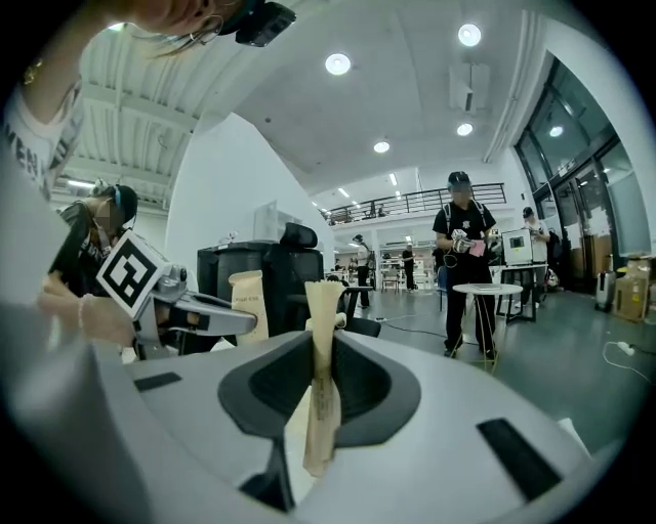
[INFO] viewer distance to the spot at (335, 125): 3.952 meters.
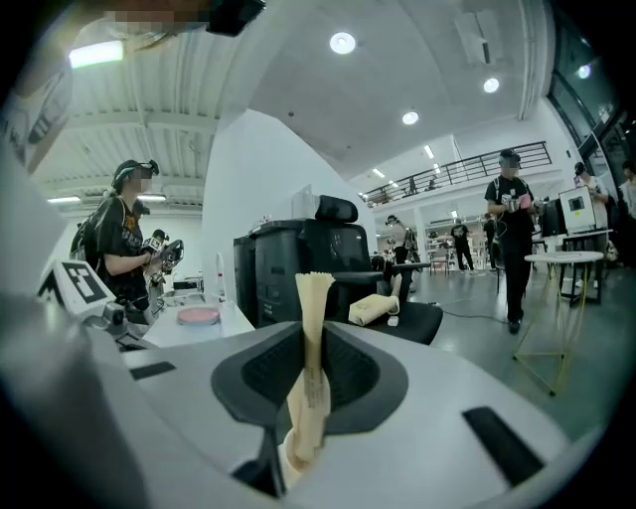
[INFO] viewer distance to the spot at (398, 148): 4.528 meters.
